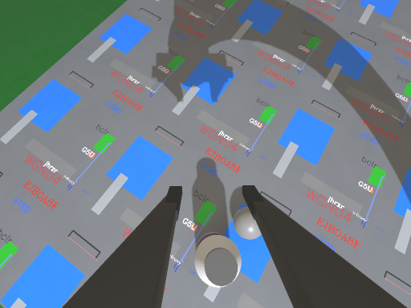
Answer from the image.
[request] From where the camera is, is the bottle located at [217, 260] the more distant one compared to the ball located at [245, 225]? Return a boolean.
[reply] False
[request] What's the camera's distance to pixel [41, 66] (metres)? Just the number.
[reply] 1.417
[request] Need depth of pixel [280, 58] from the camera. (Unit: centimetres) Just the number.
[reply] 40.6
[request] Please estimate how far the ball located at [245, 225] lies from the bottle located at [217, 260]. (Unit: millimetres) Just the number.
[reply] 90
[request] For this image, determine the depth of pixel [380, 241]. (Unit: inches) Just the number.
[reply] 11.9
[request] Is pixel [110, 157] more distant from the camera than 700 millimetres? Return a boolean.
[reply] False
